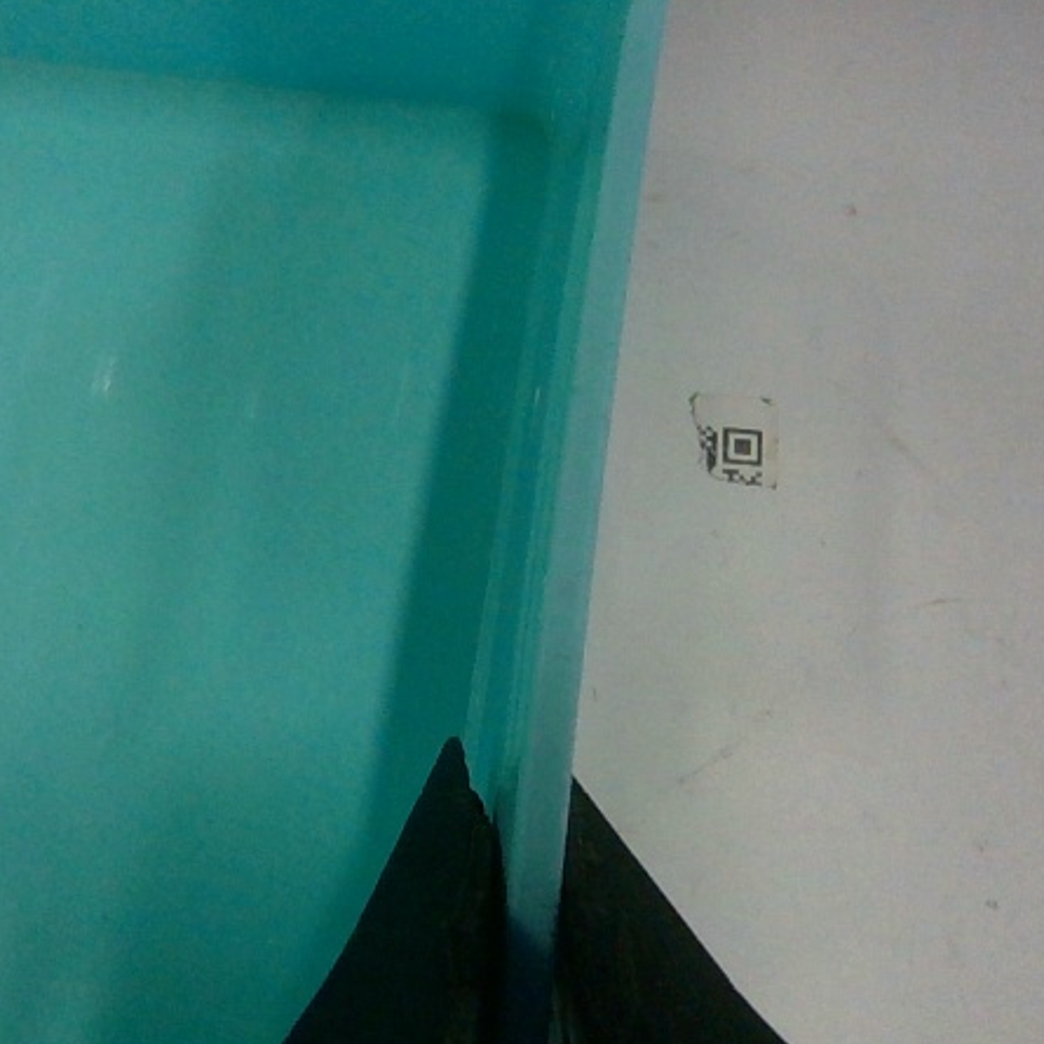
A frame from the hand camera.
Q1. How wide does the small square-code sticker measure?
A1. About 16 millimeters.

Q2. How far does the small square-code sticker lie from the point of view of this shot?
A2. About 199 millimeters.

